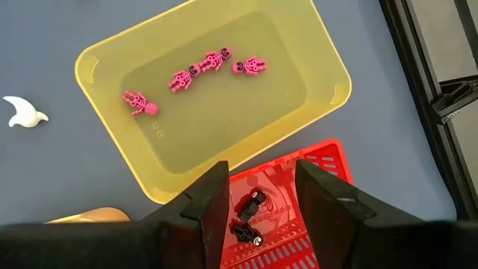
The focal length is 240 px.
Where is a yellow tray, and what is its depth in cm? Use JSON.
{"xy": [321, 55], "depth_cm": 21.3}
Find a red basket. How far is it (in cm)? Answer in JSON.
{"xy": [280, 205], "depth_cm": 25.9}
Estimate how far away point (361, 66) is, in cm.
27.1
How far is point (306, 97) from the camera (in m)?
0.258
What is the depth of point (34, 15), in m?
0.219
